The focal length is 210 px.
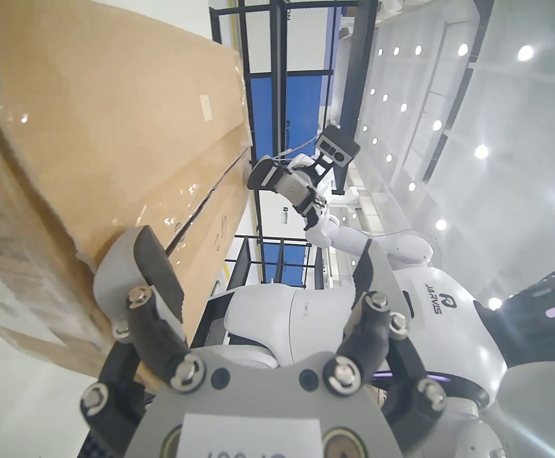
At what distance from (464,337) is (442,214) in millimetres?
5611

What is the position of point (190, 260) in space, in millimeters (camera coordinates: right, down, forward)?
(-62, 23, 173)

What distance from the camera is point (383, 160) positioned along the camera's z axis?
225.44 inches

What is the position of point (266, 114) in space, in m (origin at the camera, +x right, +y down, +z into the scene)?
(0.010, -1.576, 2.744)

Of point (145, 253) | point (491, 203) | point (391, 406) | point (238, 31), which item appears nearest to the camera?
point (391, 406)

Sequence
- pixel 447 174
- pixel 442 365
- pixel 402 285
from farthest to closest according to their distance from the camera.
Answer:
1. pixel 447 174
2. pixel 402 285
3. pixel 442 365

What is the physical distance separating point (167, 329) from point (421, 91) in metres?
6.70

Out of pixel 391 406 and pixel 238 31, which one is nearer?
pixel 391 406

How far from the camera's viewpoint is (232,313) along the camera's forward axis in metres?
0.59

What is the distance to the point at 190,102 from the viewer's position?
0.15 m

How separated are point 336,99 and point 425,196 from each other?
3.73 m

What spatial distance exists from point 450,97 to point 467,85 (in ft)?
1.18

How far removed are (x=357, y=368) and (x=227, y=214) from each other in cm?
22.1

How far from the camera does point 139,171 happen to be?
106 millimetres

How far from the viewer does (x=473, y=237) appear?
397.0 centimetres

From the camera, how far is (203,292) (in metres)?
0.20

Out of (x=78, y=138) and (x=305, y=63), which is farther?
(x=305, y=63)

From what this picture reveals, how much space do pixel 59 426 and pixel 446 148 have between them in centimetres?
642.2

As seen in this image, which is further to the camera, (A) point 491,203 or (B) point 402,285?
(A) point 491,203

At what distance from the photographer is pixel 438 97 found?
4378 mm

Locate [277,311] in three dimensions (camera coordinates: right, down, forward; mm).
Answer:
(32, 210, 552)

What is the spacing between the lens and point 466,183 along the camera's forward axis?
409.2 cm

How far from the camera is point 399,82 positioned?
16.368ft
